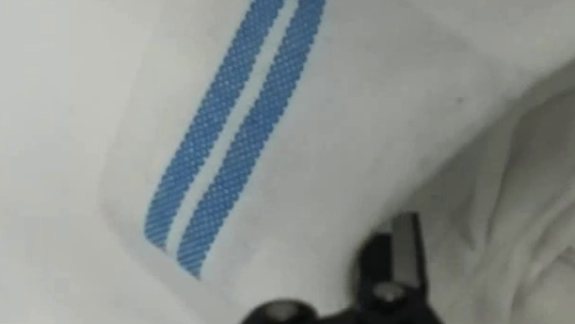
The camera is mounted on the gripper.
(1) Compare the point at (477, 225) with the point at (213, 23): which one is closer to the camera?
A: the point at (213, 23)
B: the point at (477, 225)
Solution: B
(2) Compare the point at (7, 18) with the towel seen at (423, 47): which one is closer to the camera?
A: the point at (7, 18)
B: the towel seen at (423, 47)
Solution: B
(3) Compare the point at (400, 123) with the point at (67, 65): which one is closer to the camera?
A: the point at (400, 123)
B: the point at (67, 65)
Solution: A
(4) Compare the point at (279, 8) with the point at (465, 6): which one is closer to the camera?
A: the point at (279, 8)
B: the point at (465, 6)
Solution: B
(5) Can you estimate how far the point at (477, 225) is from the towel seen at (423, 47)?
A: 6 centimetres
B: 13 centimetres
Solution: A
